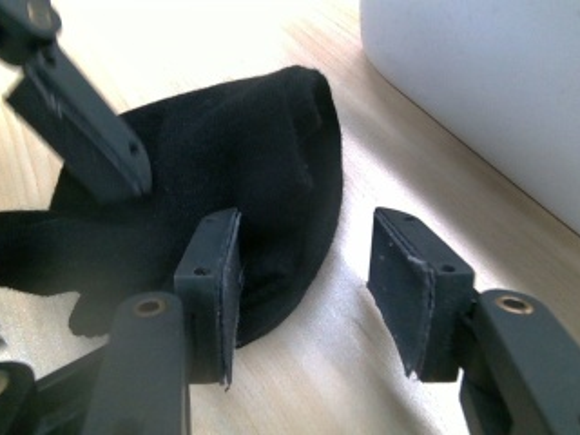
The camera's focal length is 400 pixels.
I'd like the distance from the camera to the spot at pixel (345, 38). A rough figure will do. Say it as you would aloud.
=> one hundred eighty-two millimetres
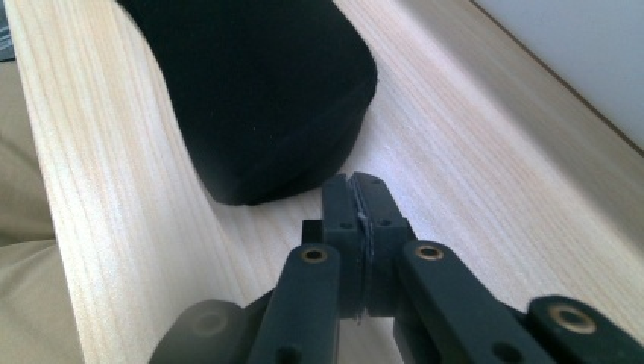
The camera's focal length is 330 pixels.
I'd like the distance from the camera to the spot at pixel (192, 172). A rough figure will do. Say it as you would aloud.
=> one hundred thirty-one millimetres
